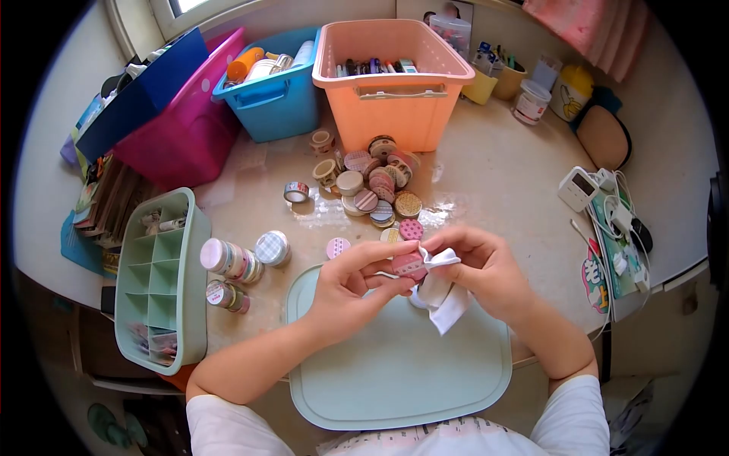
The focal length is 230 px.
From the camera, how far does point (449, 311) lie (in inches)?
8.12

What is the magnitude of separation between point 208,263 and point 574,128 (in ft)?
3.016

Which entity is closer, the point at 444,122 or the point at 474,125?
the point at 444,122

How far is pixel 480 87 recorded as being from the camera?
43.0cm

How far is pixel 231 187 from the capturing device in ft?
1.270

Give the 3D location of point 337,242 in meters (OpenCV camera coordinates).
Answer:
(-0.048, 0.017, 0.330)

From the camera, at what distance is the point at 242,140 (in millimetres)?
439

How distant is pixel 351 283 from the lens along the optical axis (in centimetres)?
24.4

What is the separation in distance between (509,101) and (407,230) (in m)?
0.495

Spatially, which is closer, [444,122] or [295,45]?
[444,122]

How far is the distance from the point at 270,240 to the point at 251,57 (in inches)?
14.86

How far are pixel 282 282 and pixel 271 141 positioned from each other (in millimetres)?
295

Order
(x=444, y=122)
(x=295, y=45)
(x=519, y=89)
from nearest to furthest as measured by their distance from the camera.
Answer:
(x=444, y=122) < (x=295, y=45) < (x=519, y=89)

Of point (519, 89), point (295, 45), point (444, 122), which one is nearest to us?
point (444, 122)

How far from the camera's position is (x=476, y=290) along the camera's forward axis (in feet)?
0.656

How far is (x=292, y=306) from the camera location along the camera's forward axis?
0.983 feet

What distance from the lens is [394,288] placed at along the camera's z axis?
22.2 cm

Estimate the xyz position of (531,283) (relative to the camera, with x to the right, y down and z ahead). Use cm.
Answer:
(25.8, 8.5, 30.3)

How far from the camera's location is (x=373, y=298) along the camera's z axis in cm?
21.6

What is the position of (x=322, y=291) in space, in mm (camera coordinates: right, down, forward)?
(-47, 59, 218)

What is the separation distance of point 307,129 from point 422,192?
0.252 meters

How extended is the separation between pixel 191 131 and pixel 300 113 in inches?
7.90
